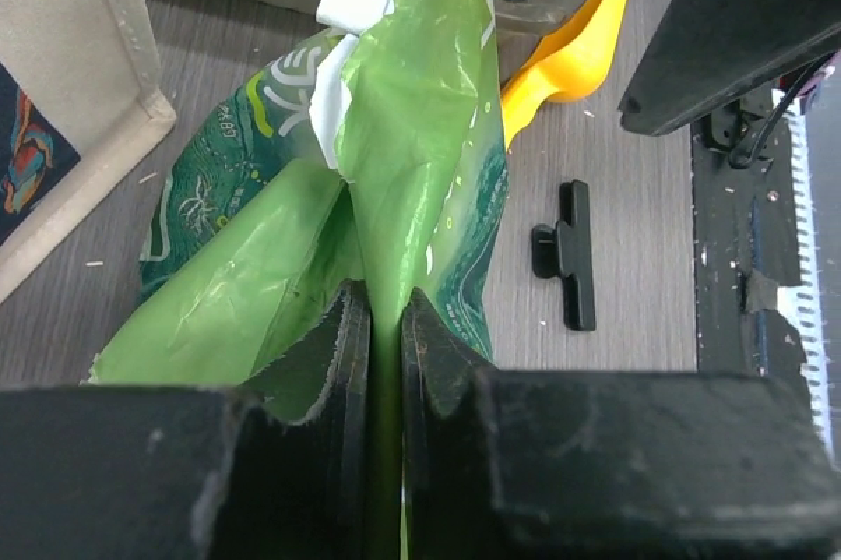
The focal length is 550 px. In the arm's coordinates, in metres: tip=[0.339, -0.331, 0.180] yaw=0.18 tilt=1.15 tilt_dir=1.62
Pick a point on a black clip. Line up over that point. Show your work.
Black clip: at (563, 249)
Where the gripper would land: (382, 294)
Error right in the image ~ 0.162 m
Error up in the image ~ 0.054 m
Image right, in the arm's axes = (cos(yaw), sin(yaw)) = (cos(0.18), sin(0.18)) = (0.984, 0.179)
Image up, in the arm's axes = (-sin(yaw), cos(yaw)) = (-0.179, 0.984)
Move = error right * image right + error up * image up = 0.162 * (0.984, 0.179) + 0.054 * (-0.179, 0.984) = (0.150, 0.082) m
New position = tip + move = (0.339, -0.331) + (0.150, 0.082) = (0.489, -0.249) m
Distance to move = sqrt(0.150**2 + 0.082**2) = 0.171 m
Lined up to begin with (within 0.02 m)? 0.171 >= 0.02, so no
